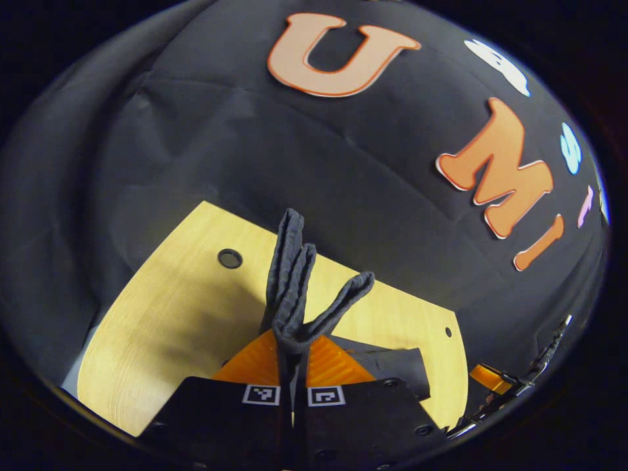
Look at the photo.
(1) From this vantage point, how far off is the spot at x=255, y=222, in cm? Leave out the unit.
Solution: 62.1
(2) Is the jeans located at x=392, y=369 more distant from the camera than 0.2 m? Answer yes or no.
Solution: yes
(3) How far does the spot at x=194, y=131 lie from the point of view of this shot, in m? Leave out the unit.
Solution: 0.419
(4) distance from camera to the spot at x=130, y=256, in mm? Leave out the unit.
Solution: 574
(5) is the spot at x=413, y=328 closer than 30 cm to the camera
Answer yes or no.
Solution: no
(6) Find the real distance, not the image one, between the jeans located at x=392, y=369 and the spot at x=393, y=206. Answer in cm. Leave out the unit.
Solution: 45.6
